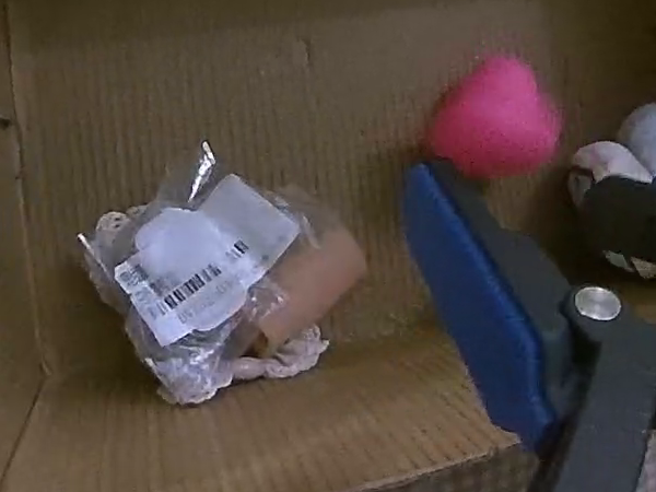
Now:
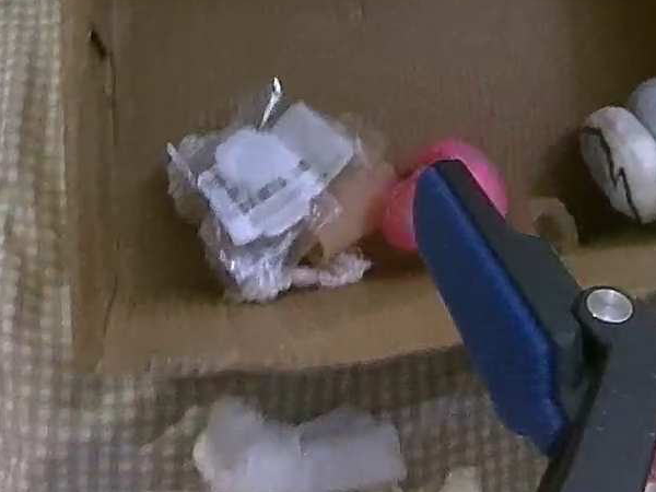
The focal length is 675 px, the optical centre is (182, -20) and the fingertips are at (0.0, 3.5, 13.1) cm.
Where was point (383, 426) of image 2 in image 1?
out of view
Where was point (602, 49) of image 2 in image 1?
[592, 67]
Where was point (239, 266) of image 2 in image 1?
[169, 367]
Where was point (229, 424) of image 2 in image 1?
out of view
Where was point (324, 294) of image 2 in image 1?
[271, 392]
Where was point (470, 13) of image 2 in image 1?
[436, 41]
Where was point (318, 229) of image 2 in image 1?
[261, 319]
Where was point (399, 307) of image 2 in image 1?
[352, 423]
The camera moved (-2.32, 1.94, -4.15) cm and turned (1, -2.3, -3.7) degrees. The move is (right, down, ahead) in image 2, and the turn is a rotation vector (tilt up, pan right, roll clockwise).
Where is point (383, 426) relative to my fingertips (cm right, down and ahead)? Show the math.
Same point in image 1: out of view, so can't triangulate
Depth ≈ 18.5 cm
Right of the camera ≈ 6.8 cm
Down from the camera ≈ 15.1 cm
From the fingertips = (right, down, depth) - fingertips = (6.8, 15.1, 18.5) - (0.0, 3.5, 13.1) = (6.8, 11.6, 5.4) cm
Between the fingers? no
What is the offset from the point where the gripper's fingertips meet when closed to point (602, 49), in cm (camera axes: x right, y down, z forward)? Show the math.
Same point in image 1: (592, 67)
Lens distortion: too large to triangulate
Depth ≈ 27.6 cm
Right of the camera ≈ 20.0 cm
Down from the camera ≈ 3.3 cm
From the fingertips = (right, down, depth) - fingertips = (20.0, 3.3, 27.6) - (0.0, 3.5, 13.1) = (20.0, -0.2, 14.5) cm
Between the fingers? no
